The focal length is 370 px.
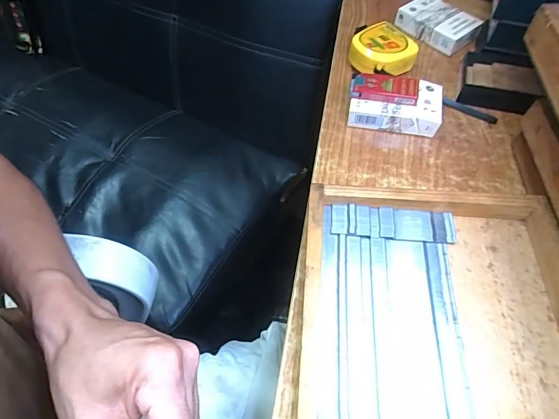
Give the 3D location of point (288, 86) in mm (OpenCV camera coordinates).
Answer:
(19, -259, 778)

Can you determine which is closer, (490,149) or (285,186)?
(490,149)

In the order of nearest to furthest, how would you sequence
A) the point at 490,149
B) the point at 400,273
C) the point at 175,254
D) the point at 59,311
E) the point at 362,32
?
1. the point at 59,311
2. the point at 400,273
3. the point at 490,149
4. the point at 362,32
5. the point at 175,254

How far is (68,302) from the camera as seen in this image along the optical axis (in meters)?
0.260

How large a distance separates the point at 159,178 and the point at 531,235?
0.682 meters

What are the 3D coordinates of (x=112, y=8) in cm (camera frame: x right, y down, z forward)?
(-40.0, -48.2, 89.0)

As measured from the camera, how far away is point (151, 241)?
726mm

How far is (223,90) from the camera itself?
857 mm

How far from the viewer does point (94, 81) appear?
103.0cm

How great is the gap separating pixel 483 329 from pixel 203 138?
72.2 cm

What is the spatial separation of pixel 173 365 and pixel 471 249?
248 millimetres

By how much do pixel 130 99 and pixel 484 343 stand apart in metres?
0.943

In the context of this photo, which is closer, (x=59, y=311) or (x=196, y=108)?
(x=59, y=311)

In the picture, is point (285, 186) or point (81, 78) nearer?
point (285, 186)

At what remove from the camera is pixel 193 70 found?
0.869m

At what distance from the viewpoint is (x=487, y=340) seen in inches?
10.60

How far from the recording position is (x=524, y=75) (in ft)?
1.312

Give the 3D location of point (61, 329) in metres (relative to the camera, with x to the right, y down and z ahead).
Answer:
(-0.145, 0.080, 0.248)

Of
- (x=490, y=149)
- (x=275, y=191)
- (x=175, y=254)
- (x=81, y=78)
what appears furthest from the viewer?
(x=81, y=78)

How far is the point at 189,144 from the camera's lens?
84.4 centimetres

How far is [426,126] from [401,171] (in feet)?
0.184

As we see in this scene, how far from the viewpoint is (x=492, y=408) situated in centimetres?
24.6

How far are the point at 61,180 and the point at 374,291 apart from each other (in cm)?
77.3
